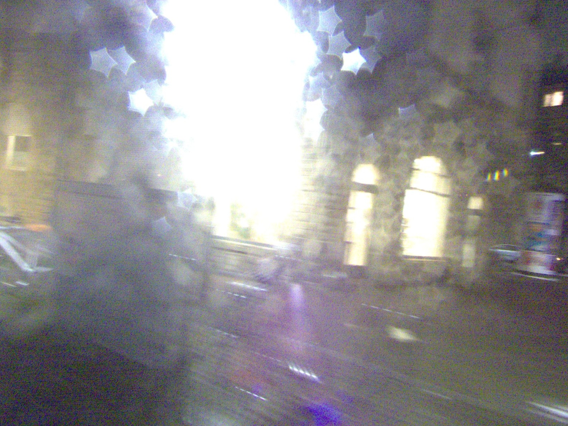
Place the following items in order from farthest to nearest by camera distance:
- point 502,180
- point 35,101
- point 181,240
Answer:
point 502,180 > point 35,101 > point 181,240

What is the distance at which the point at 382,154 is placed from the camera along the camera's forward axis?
8198 mm

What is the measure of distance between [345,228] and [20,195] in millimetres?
9513

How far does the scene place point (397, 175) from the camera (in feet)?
28.1

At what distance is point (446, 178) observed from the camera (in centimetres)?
1052

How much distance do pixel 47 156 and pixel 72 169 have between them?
92cm

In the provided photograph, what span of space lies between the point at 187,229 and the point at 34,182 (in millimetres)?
9466

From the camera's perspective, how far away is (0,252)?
435 centimetres

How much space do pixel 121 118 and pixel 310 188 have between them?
5.78 m

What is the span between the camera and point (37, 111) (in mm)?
10095

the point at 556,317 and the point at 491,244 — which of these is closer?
the point at 556,317

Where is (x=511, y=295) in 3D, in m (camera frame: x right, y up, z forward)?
(5.99, -2.10, 9.42)

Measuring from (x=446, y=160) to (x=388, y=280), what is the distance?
3.89 m

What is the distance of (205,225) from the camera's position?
131 inches

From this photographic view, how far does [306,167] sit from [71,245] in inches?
195

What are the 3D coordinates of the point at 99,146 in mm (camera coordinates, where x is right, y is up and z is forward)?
(-5051, 1755, 9447)

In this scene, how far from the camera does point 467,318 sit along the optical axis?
629cm

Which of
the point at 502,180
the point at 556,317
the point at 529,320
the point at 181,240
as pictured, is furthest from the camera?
the point at 502,180

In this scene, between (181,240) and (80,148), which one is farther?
(80,148)

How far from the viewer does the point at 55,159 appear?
9917mm

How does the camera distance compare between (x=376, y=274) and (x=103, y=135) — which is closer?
(x=376, y=274)

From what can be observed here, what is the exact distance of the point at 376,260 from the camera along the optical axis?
8.40 m

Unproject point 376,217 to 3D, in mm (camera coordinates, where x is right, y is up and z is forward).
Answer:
(2225, -108, 8517)
